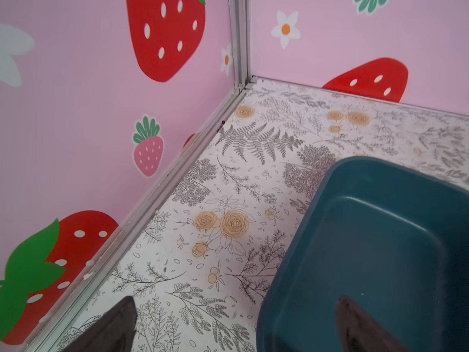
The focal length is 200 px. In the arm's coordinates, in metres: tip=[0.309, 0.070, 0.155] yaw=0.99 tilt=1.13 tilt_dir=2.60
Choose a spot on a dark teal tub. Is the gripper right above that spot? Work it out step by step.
Dark teal tub: at (400, 243)
Where the gripper would land: (247, 338)
Error right in the picture ~ 0.188 m
Error up in the picture ~ 0.084 m
Picture right, in the arm's axes = (cos(yaw), sin(yaw)) = (cos(0.99), sin(0.99)) = (0.549, 0.836)
Picture up, in the arm's axes = (-sin(yaw), cos(yaw)) = (-0.836, 0.549)
Move = error right * picture right + error up * picture up = 0.188 * (0.549, 0.836) + 0.084 * (-0.836, 0.549) = (0.033, 0.203) m
New position = tip + move = (0.309, 0.070) + (0.033, 0.203) = (0.342, 0.273) m
Distance to move = sqrt(0.033**2 + 0.203**2) = 0.206 m
Lined up (within 0.02 m)? 0.206 >= 0.02, so no
